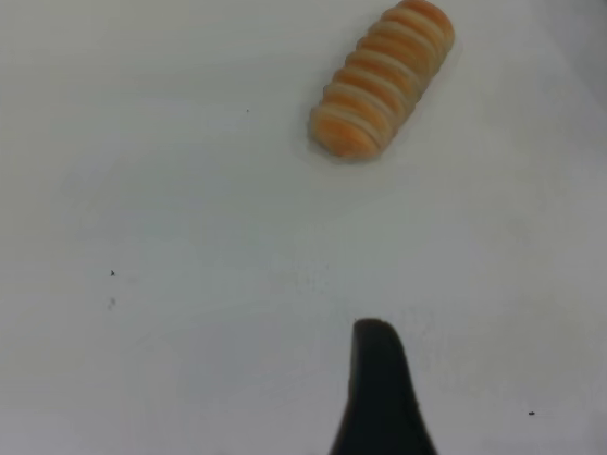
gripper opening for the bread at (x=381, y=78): 64 millimetres
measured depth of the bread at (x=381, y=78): 490 millimetres
